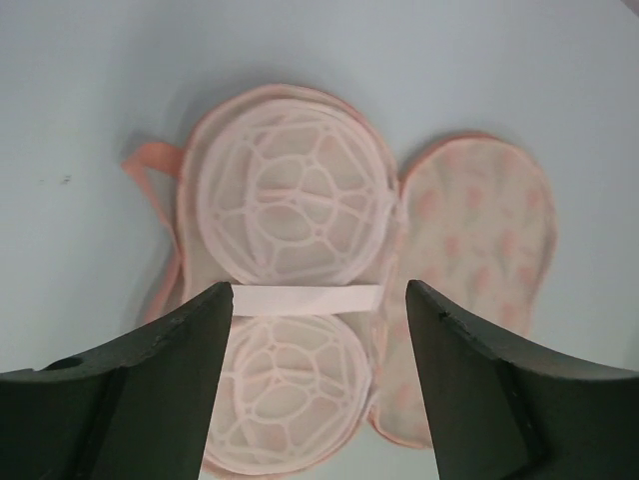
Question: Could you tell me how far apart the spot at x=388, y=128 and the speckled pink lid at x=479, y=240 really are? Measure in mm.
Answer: About 144 millimetres.

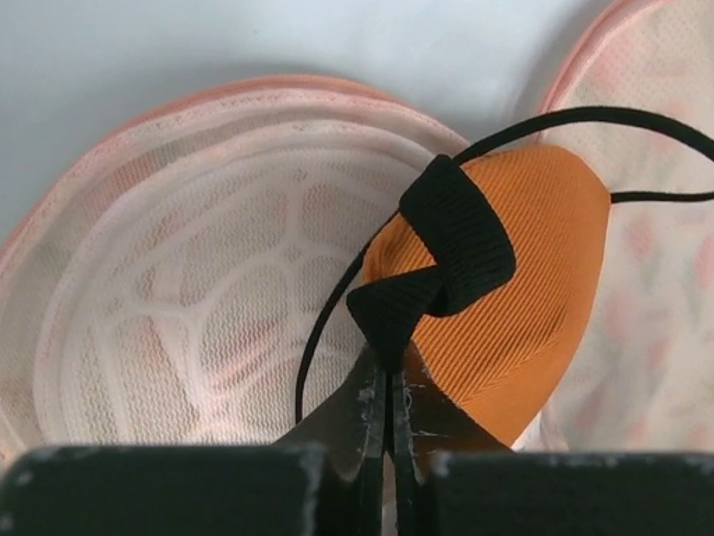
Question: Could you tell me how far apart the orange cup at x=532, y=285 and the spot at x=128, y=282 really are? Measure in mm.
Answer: About 114 millimetres.

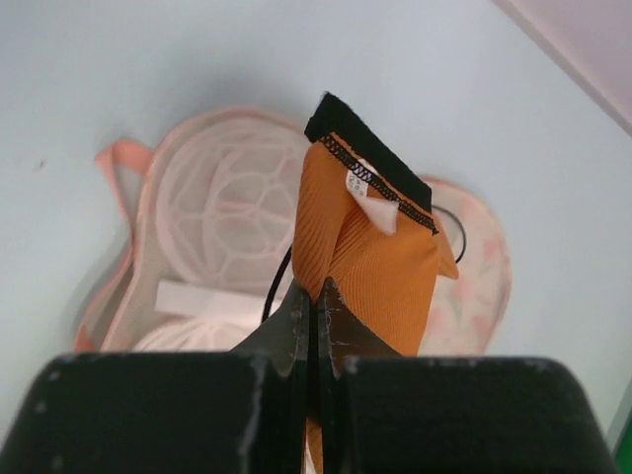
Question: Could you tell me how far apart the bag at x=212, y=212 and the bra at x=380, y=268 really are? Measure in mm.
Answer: About 184 millimetres.

